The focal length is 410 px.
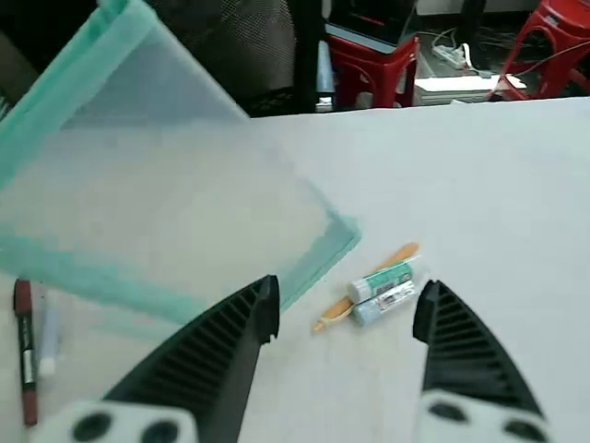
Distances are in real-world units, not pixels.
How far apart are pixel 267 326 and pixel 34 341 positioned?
0.310 m

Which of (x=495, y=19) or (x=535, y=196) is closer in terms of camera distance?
(x=535, y=196)

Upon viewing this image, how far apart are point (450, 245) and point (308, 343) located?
17.3 centimetres

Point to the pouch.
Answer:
(158,194)

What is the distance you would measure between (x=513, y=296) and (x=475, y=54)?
74.60 inches

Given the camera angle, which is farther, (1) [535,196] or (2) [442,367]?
(1) [535,196]

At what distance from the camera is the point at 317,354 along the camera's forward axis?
1.115ft

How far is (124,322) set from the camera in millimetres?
352

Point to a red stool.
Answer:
(374,64)

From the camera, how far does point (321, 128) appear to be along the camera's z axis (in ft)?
1.680

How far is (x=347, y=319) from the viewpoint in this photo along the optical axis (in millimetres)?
359

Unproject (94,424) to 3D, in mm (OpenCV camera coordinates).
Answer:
(-35, 34, 70)

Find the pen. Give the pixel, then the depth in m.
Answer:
[399,256], 0.397 m

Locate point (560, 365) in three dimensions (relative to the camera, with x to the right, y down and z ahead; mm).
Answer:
(208, 117, 338)

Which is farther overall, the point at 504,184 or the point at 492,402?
the point at 504,184

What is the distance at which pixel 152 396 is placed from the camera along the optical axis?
7.8 cm

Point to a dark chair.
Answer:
(240,46)

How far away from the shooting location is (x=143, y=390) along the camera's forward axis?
3.12 inches

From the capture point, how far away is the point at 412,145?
0.498 meters

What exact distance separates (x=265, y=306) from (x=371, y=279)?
246 millimetres

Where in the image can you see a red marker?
(23, 352)

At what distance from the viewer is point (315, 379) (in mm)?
328
